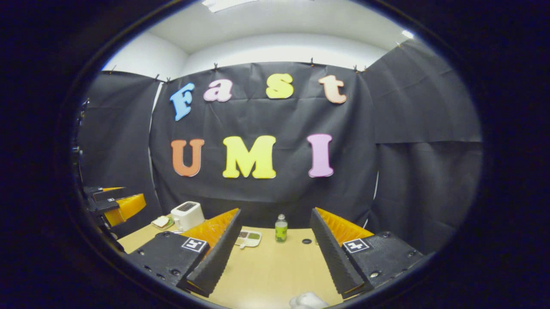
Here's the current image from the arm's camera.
Pixel 328,160 lies at roughly eighty-five centimetres from the camera.
Of pixel 332,80 and pixel 318,231, nearest the camera position is pixel 318,231.
Measured from the camera, pixel 299,159 is eighty-six centimetres away.
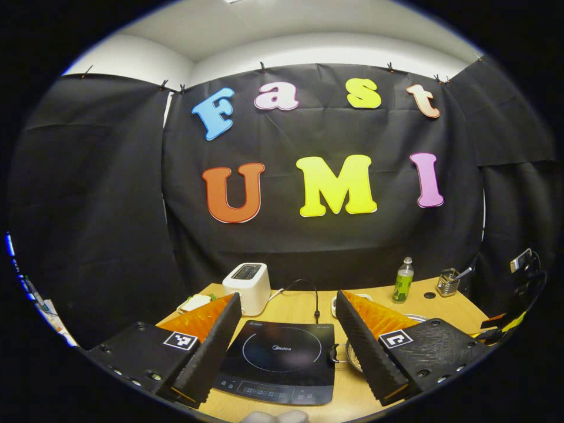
Pixel 162,113 lies at roughly eighty centimetres from the camera.
Measured from the camera, pixel 361,190 is seventy-four centimetres away.
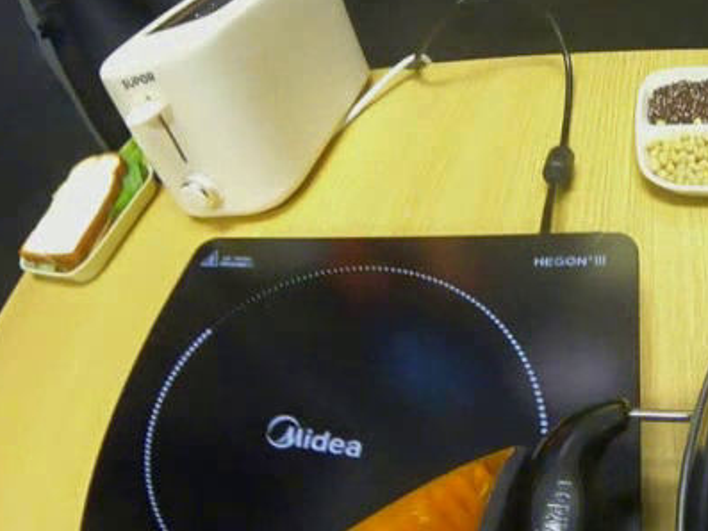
Pixel 591,277 lies at roughly twenty-four centimetres from the camera.
Measured from the camera, pixel 348,303 is twenty-eight centimetres away.
